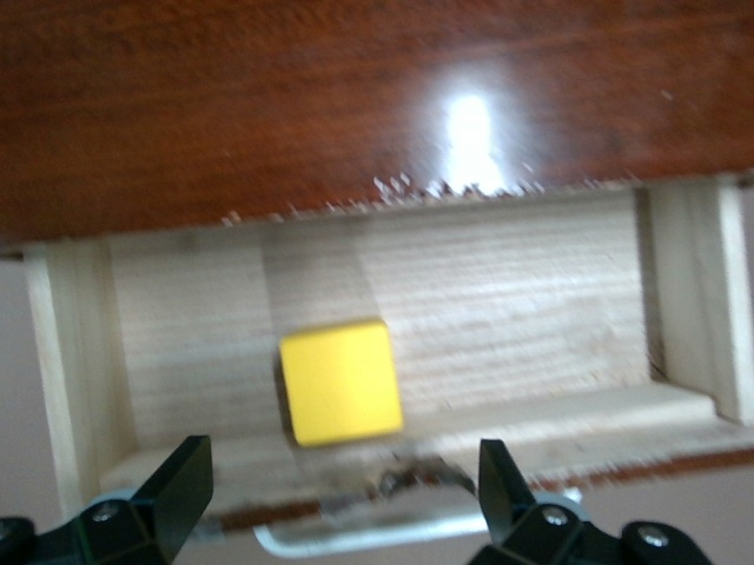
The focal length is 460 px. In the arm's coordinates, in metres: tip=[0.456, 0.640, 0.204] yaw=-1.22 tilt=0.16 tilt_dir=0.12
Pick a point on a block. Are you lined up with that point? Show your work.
Block: at (338, 367)
Spot straight below the gripper: (351, 420)
Error right in the image ≈ -0.005 m
Error up in the image ≈ 0.024 m
Image right, in the arm's axes = (cos(yaw), sin(yaw)) = (cos(-1.22), sin(-1.22)) = (0.344, -0.939)
Image up, in the arm's axes = (-sin(yaw), cos(yaw)) = (0.939, 0.344)
Move = error right × image right + error up × image up = -0.005 × (0.344, -0.939) + 0.024 × (0.939, 0.344) = (0.021, 0.013) m
Target = tip + move = (0.456, 0.640) + (0.021, 0.013) = (0.477, 0.653) m
Length of the move = √(0.021² + 0.013²) = 0.025 m
Lined up (within 0.02 m)? 0.025 ≥ 0.02, so no
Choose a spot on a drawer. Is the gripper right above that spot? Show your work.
Drawer: at (571, 326)
Spot straight below the gripper: (351, 420)
Error right in the image ≈ 0.125 m
Error up in the image ≈ 0.038 m
Image right, in the arm's axes = (cos(yaw), sin(yaw)) = (cos(-1.22), sin(-1.22)) = (0.344, -0.939)
Image up, in the arm's axes = (-sin(yaw), cos(yaw)) = (0.939, 0.344)
Move = error right × image right + error up × image up = 0.125 × (0.344, -0.939) + 0.038 × (0.939, 0.344) = (0.079, -0.104) m
Target = tip + move = (0.456, 0.640) + (0.079, -0.104) = (0.535, 0.536) m
Length of the move = √(0.079² + (-0.104)²) = 0.131 m
Lined up (within 0.02 m)? 0.131 ≥ 0.02, so no
